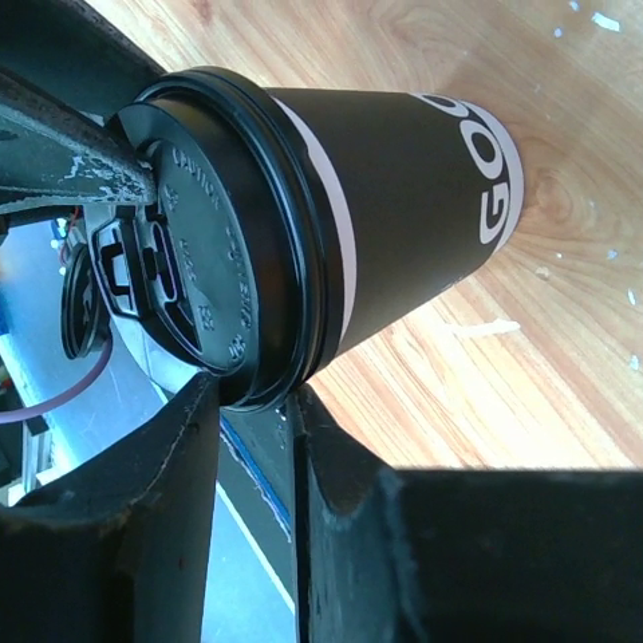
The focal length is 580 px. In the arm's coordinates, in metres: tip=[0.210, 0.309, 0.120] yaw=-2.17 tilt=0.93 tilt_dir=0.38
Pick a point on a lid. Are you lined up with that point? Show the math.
Lid: pixel (190, 253)
Going straight down, the gripper lands at: (479, 287)
Error right in the picture ≈ -0.011 m
Error up in the picture ≈ 0.036 m
Picture right, in the arm's axes = (cos(yaw), sin(yaw)) = (cos(-2.17), sin(-2.17)) = (-0.564, -0.826)
Picture up, in the arm's axes = (-sin(yaw), cos(yaw)) = (0.826, -0.564)
Move = error right × picture right + error up × picture up = -0.011 × (-0.564, -0.826) + 0.036 × (0.826, -0.564) = (0.036, -0.011) m
Goal = tip + move = (0.210, 0.309) + (0.036, -0.011) = (0.246, 0.298) m
Distance to move = √(0.036² + (-0.011)²) = 0.038 m
Lined up (within 0.02 m)? 0.038 ≥ 0.02, so no
